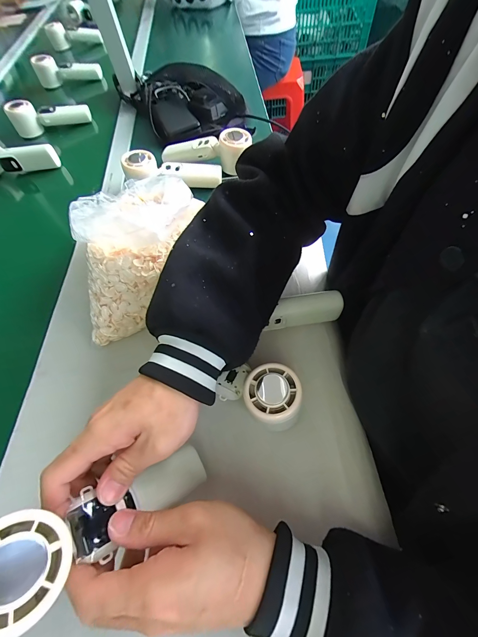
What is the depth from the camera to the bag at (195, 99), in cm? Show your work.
Edge pixels: (142, 102), (245, 102)
Real size across the view ≈ 22.3 cm
Size in pixels = 245 − 142 = 103 px
Focal length ≈ 280 px
Depth = focal length × real size ÷ size in pixels = 280 × 22.3 ÷ 103 = 60.6 cm
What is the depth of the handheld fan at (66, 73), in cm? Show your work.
Edge pixels: (37, 77), (100, 65)
Real size across the view ≈ 17.9 cm
Size in pixels = √((100 − 37)² + (77 − 65)²) = 64 px
Depth = focal length × real size ÷ size in pixels = 280 × 17.9 ÷ 64 = 78.3 cm
